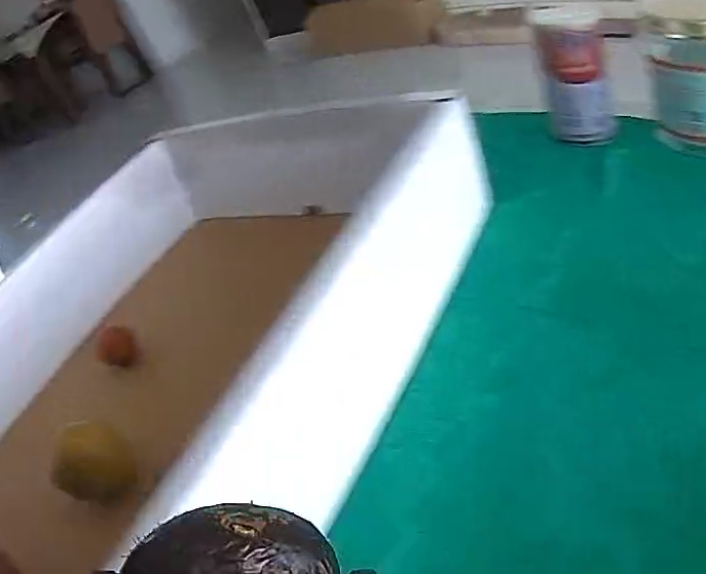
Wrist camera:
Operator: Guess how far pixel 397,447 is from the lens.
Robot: Depth: 0.335 m.
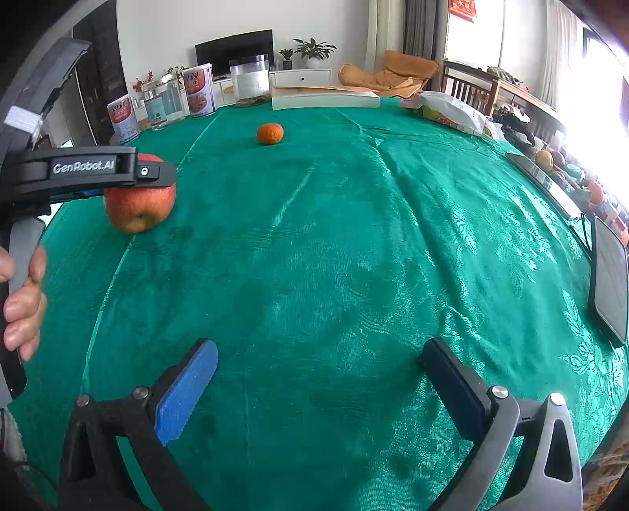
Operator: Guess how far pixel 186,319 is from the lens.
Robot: Depth: 0.122 m.
